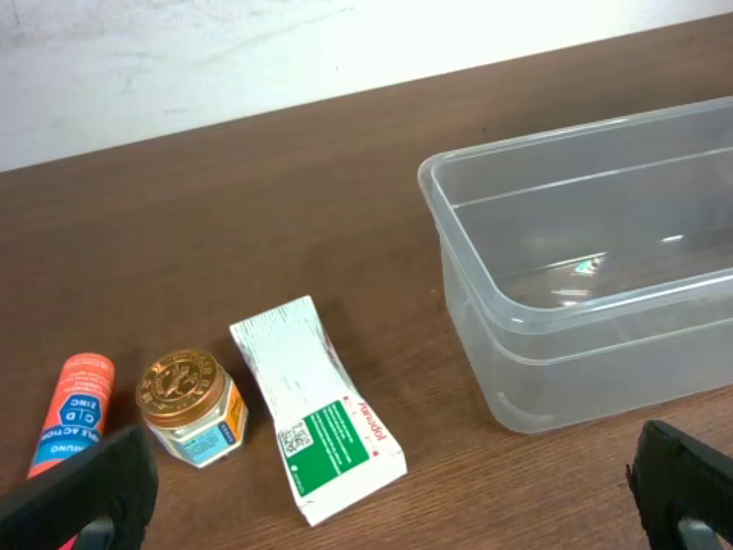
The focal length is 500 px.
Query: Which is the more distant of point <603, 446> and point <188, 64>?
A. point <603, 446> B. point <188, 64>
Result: B
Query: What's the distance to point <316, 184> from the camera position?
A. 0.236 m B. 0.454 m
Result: B
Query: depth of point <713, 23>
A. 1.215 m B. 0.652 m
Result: B
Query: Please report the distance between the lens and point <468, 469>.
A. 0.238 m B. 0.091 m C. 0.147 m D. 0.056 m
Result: A
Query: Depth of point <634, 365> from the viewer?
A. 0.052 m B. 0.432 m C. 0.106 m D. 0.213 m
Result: D
